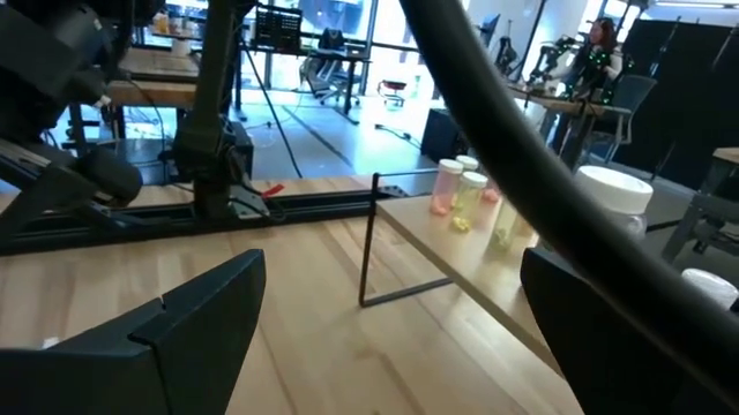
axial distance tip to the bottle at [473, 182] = 0.27 meters
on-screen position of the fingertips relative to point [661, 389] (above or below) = above
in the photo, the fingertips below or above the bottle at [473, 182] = below
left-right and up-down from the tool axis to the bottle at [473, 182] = right: 0.10 meters / down: 0.06 meters
